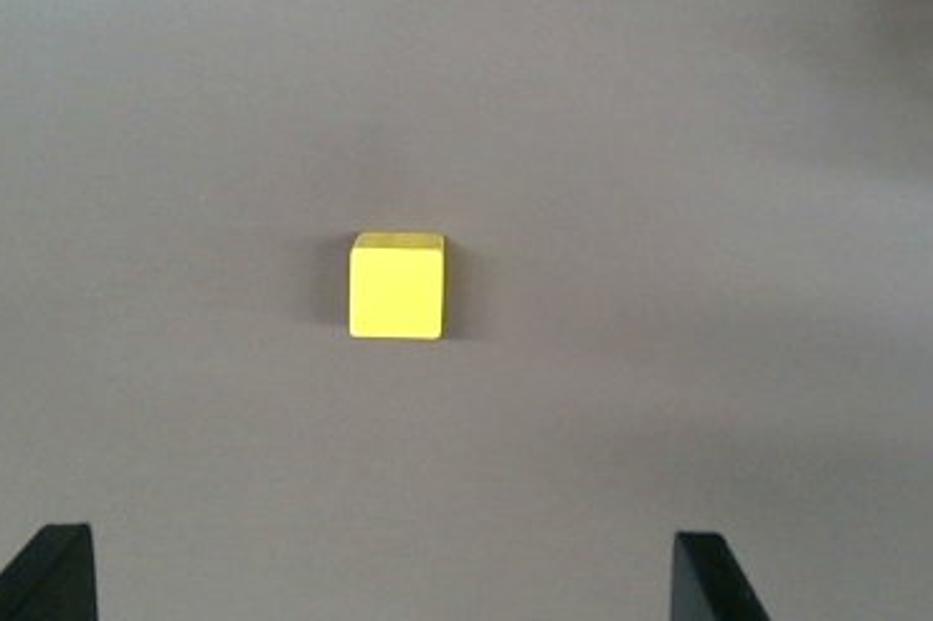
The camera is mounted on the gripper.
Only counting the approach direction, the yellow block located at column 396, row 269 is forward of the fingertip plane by 360 millimeters.
